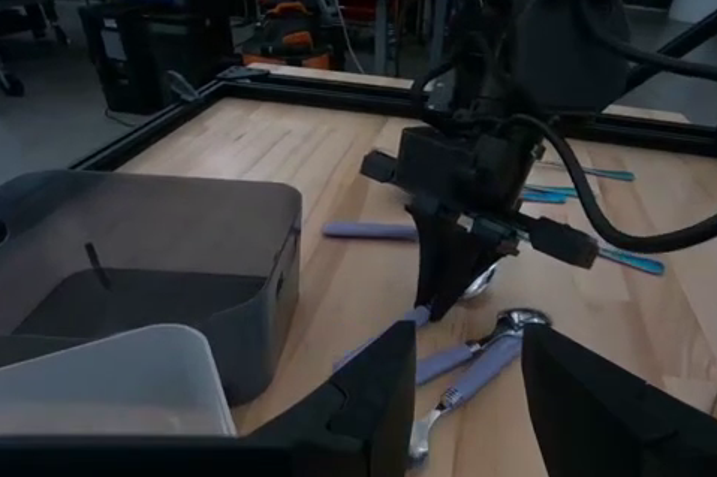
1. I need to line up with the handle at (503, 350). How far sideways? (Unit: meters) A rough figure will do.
That's 0.04 m right.
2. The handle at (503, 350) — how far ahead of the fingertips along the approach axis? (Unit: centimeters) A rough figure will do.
About 20 cm.
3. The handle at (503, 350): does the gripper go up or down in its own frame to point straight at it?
Move the gripper down.
